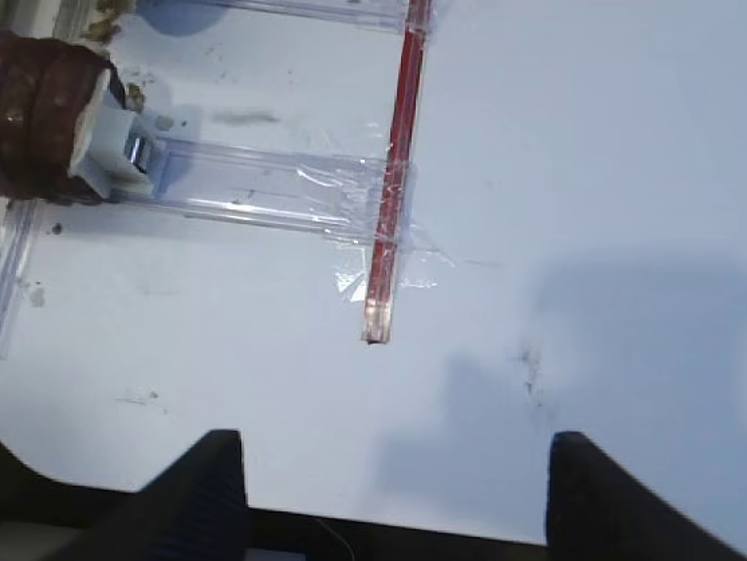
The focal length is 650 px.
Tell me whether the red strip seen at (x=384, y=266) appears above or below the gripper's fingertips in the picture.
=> above
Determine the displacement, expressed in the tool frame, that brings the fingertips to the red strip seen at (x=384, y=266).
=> left 0.5 cm; down 2.2 cm; forward 18.7 cm
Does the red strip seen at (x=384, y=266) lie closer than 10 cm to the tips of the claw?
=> no
